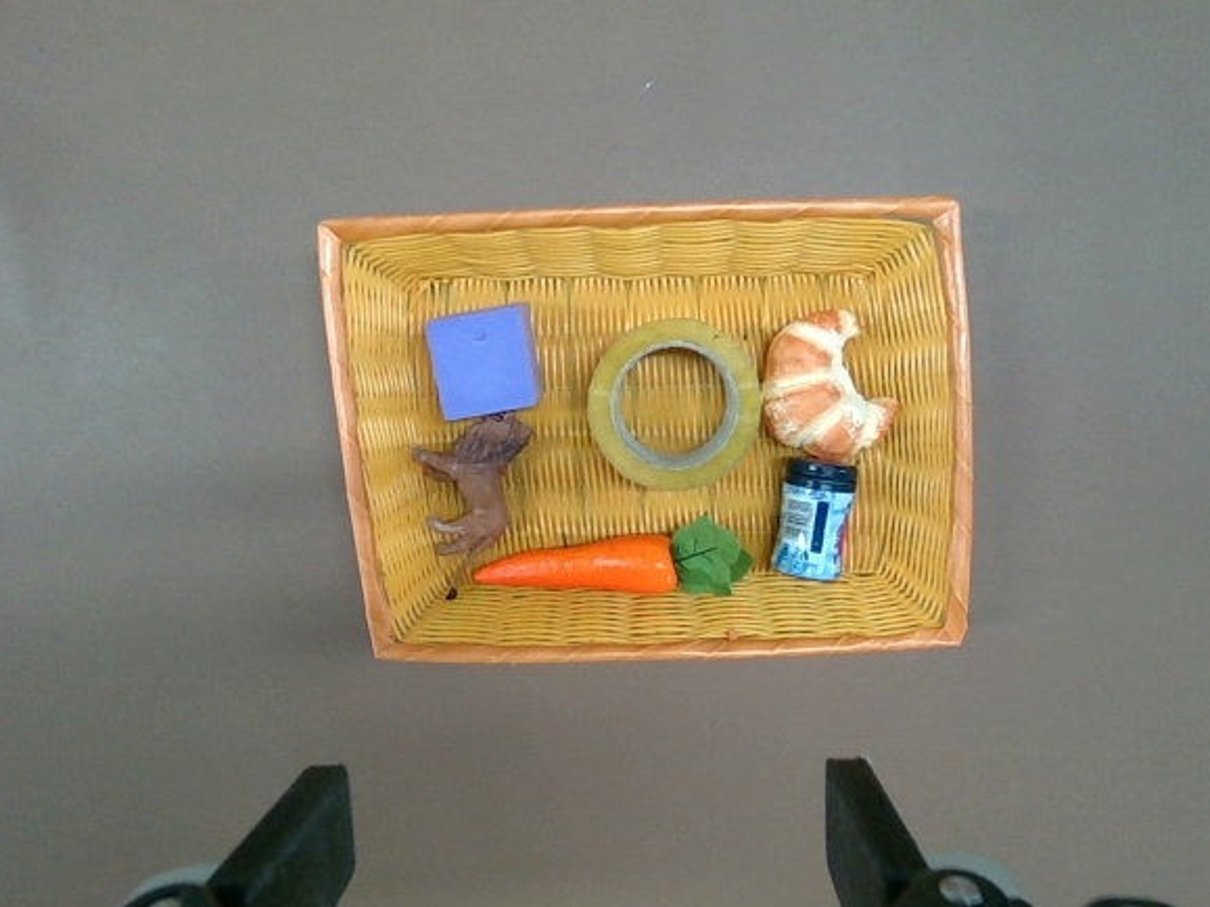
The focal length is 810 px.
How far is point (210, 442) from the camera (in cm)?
57.5
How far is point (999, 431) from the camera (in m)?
0.570
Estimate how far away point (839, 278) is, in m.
0.550
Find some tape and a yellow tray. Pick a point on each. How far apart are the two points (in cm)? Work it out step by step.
Tape: pixel (696, 467), depth ≈ 54.3 cm
Yellow tray: pixel (749, 266), depth ≈ 54.1 cm
Difference across the image ≈ 13.9 cm
Depth difference = 54.3 − 54.1 = 0.2 cm
Distance = √(difference across the image² + depth difference²) = √(13.9² + 0.2²) = 13.9 cm
